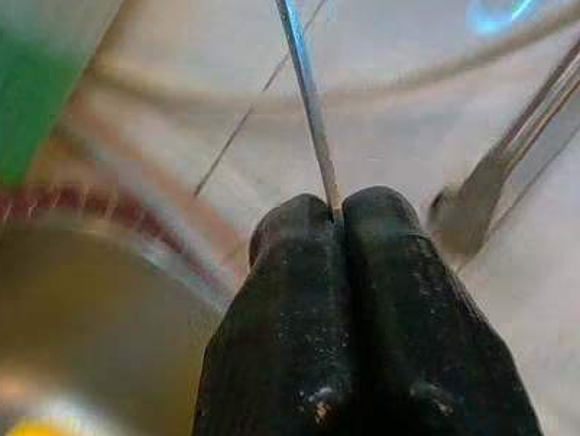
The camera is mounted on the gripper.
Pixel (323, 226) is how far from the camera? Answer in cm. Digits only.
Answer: 8.2
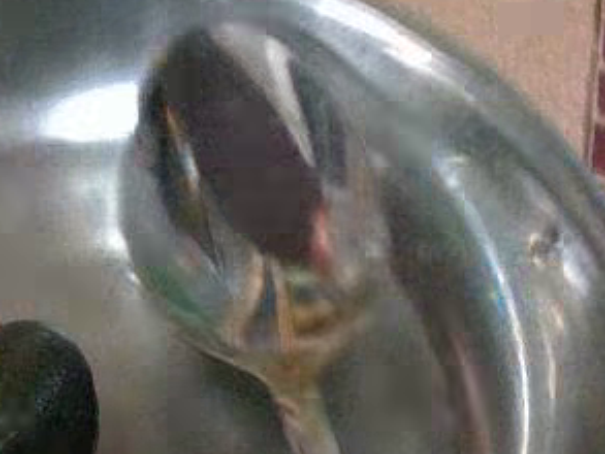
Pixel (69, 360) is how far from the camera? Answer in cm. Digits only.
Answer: 9.1
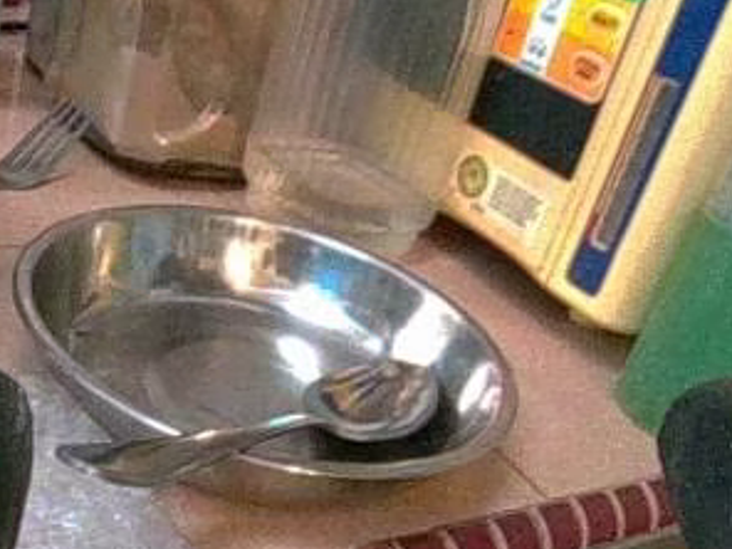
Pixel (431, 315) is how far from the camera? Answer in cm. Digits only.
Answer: 36.5
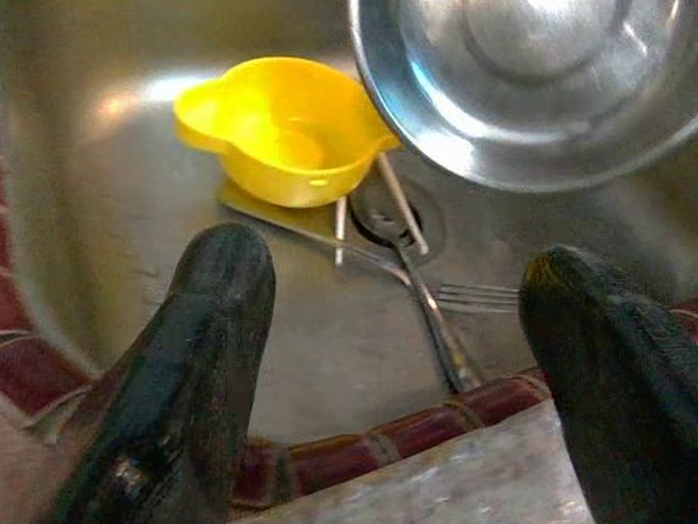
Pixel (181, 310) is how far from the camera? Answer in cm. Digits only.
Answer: 7.4
